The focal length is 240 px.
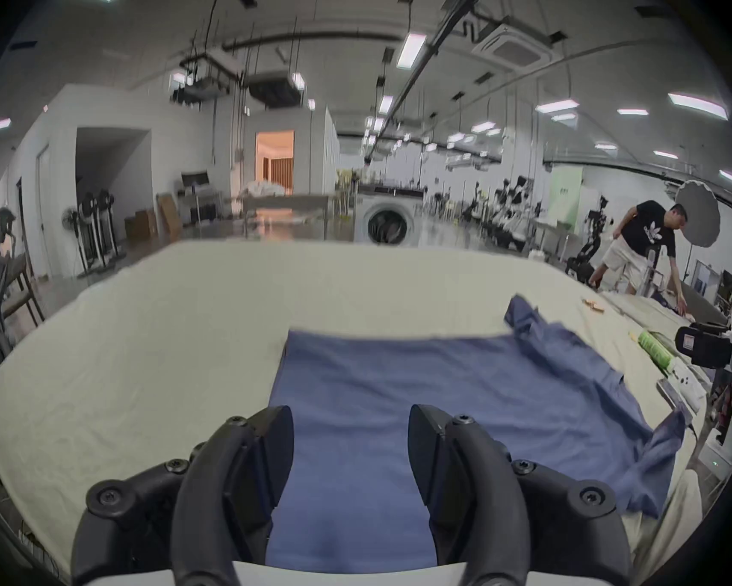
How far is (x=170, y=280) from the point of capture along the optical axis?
0.56m

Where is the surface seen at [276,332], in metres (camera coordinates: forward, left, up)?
(0.413, 0.161, -0.070)

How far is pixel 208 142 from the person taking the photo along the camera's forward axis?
465.6 cm

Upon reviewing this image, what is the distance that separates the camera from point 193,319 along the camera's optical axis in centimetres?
41.1

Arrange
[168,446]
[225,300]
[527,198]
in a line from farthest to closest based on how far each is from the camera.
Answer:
[527,198], [225,300], [168,446]

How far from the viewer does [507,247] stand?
4.37 meters

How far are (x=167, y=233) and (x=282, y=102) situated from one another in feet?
14.17

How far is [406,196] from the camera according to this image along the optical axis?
6.357ft

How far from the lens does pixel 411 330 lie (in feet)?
1.50

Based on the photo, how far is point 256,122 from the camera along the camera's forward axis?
521.9 centimetres

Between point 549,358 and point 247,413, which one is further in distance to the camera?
point 549,358

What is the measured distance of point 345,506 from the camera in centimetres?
16.8

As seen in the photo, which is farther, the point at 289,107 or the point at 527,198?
the point at 289,107

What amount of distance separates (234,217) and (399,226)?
5.11m

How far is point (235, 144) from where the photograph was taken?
5029 millimetres

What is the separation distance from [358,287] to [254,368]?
1.181 ft

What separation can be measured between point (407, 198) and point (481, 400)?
1908 millimetres

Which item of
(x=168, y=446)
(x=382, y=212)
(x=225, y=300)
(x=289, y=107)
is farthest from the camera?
(x=289, y=107)

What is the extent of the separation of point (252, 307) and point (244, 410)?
27.2 centimetres

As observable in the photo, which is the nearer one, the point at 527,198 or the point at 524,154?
the point at 527,198

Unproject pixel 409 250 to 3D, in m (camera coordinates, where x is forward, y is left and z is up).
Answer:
(1.021, -0.188, 0.183)

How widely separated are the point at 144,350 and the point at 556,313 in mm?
993

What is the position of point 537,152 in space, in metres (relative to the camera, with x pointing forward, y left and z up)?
(5.136, -5.001, 4.071)
